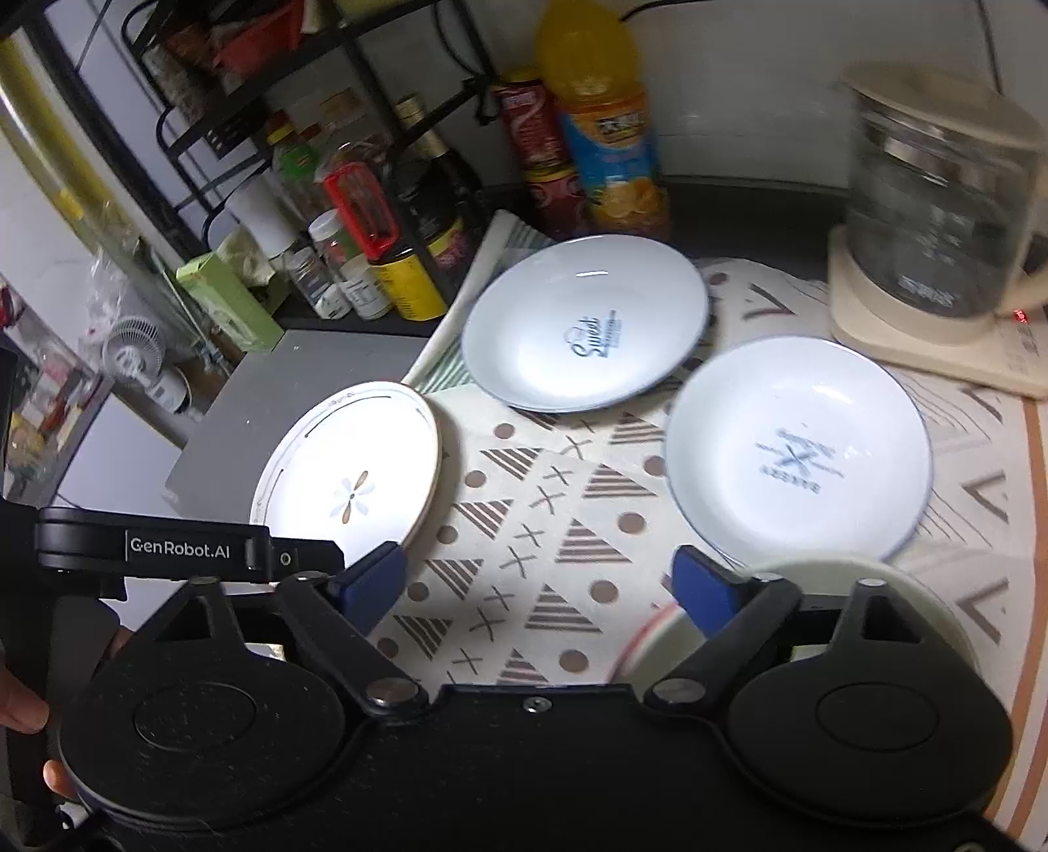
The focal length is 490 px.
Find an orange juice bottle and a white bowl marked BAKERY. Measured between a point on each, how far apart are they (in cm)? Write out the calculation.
Orange juice bottle: at (583, 48), depth ≈ 29.0 cm
White bowl marked BAKERY: at (587, 320), depth ≈ 41.3 cm
Difference across the image ≈ 19.7 cm
Depth difference = 41.3 − 29.0 = 12.3 cm
Distance = √(difference across the image² + depth difference²) = √(19.7² + 12.3²) = 23.2 cm
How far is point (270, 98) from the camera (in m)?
0.492
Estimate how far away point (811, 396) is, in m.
0.296
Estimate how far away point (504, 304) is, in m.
0.427
